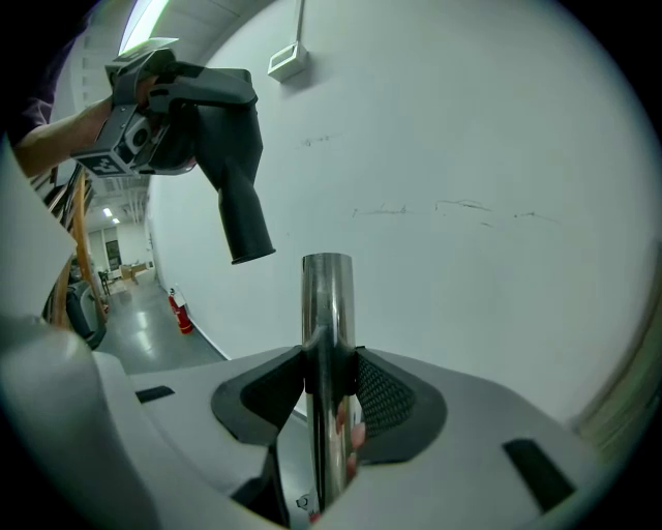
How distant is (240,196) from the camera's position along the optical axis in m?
0.108

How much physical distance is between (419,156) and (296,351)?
11.82 inches

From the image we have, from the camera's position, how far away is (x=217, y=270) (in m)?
0.550

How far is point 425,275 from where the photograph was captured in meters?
0.243

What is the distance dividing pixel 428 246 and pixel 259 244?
0.803ft

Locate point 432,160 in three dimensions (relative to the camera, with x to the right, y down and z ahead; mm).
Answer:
(158, -164, 191)

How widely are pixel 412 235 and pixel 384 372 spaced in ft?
0.741

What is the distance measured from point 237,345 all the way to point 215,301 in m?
0.237

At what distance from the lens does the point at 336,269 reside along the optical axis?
0.325ft

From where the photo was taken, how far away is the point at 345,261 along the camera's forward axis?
0.102m

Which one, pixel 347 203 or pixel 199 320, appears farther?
pixel 199 320

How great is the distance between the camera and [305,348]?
96 mm

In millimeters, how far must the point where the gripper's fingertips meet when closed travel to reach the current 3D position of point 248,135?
190

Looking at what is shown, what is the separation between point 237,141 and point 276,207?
0.246m

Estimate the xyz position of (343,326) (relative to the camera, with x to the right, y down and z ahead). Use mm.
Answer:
(8, 39, 96)

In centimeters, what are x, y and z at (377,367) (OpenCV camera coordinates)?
(2.5, 5.6, 7.5)

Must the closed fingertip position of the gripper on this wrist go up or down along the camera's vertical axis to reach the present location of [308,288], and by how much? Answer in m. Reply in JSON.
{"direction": "up", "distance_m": 0.039}

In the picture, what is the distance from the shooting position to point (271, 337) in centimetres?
48.8

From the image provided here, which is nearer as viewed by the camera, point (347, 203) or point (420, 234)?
point (420, 234)

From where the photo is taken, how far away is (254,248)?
0.112 meters

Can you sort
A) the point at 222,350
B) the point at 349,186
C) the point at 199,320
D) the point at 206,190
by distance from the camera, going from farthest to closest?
the point at 199,320 > the point at 222,350 > the point at 206,190 > the point at 349,186

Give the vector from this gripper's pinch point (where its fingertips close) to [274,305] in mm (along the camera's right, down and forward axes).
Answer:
(-159, 64, 330)

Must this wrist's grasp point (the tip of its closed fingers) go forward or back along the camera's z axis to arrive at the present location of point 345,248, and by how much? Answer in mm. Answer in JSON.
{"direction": "forward", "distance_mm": 191}

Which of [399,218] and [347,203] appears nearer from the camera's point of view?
[399,218]

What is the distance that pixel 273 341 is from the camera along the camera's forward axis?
1.600 feet

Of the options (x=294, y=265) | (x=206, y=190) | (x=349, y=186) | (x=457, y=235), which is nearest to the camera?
(x=457, y=235)

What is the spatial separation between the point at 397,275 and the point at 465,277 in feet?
0.386
